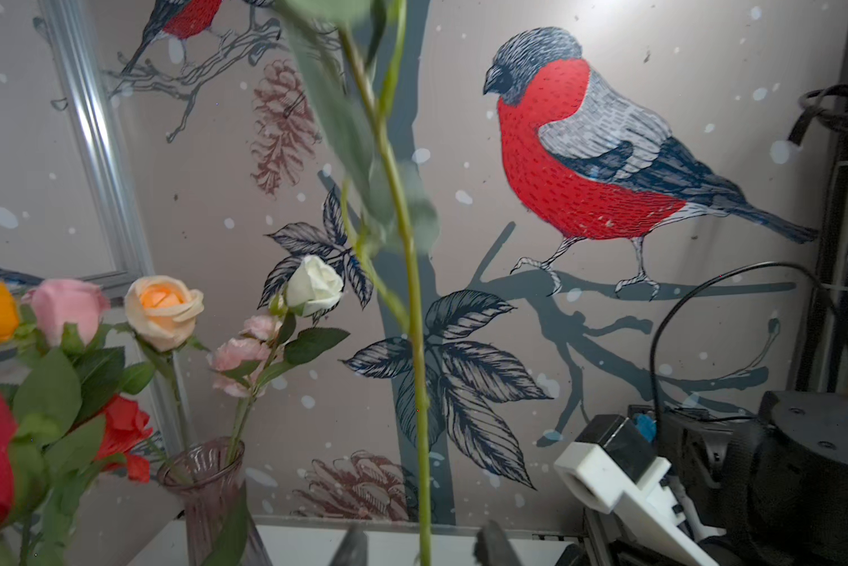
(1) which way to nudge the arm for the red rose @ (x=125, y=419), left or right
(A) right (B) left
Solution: (B) left
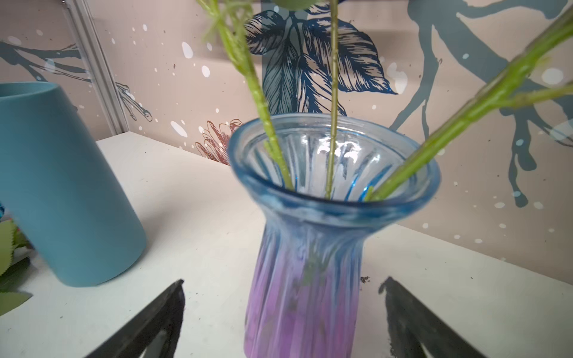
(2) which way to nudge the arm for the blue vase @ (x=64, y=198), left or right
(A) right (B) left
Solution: (B) left
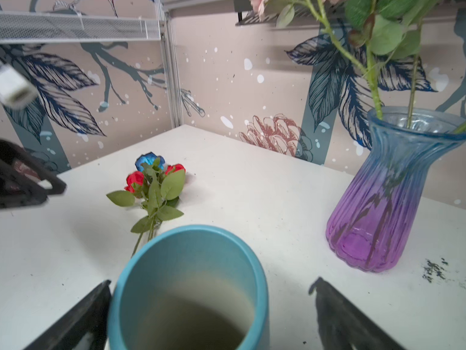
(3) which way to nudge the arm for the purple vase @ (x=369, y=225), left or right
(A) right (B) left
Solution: (A) right
